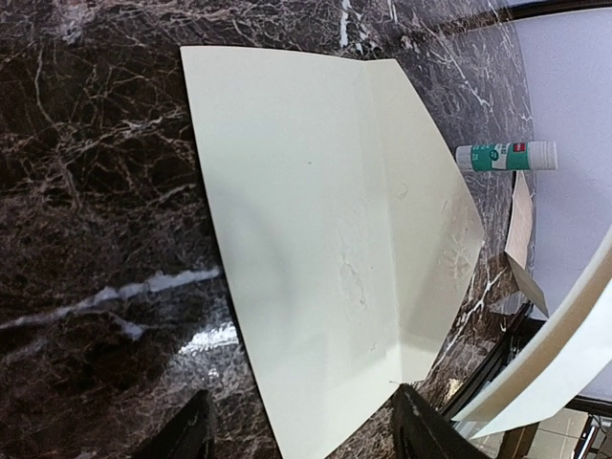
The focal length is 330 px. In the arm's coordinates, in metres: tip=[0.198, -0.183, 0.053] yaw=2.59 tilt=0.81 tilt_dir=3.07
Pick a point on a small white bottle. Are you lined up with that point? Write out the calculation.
Small white bottle: at (526, 155)
Going straight down, the gripper lands at: (232, 360)
Offset right in the image ≈ 0.215 m
Offset up in the image ≈ 0.099 m
Image right, in the arm's axes = (cos(yaw), sin(yaw)) = (cos(2.59), sin(2.59)) = (-0.852, 0.524)
Image up, in the arm's axes = (-sin(yaw), cos(yaw)) = (-0.524, -0.852)
Move = offset right × image right + offset up × image up = 0.215 × (-0.852, 0.524) + 0.099 × (-0.524, -0.852) = (-0.235, 0.028) m
Goal = tip + move = (0.198, -0.183) + (-0.235, 0.028) = (-0.037, -0.155) m
Length of the move = √((-0.235)² + 0.028²) = 0.237 m
Lined up (within 0.02 m)? 0.237 ≥ 0.02, so no
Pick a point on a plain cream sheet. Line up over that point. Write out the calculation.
Plain cream sheet: at (347, 220)
Going straight down, the gripper lands at: (232, 360)
Offset right in the image ≈ 0.067 m
Offset up in the image ≈ 0.053 m
Image right, in the arm's axes = (cos(yaw), sin(yaw)) = (cos(2.59), sin(2.59)) = (-0.852, 0.524)
Image up, in the arm's axes = (-sin(yaw), cos(yaw)) = (-0.524, -0.852)
Move = offset right × image right + offset up × image up = 0.067 × (-0.852, 0.524) + 0.053 × (-0.524, -0.852) = (-0.085, -0.010) m
Goal = tip + move = (0.198, -0.183) + (-0.085, -0.010) = (0.113, -0.193) m
Length of the move = √((-0.085)² + (-0.010)²) = 0.086 m
Lined up already (within 0.02 m)? 0.086 ≥ 0.02, so no
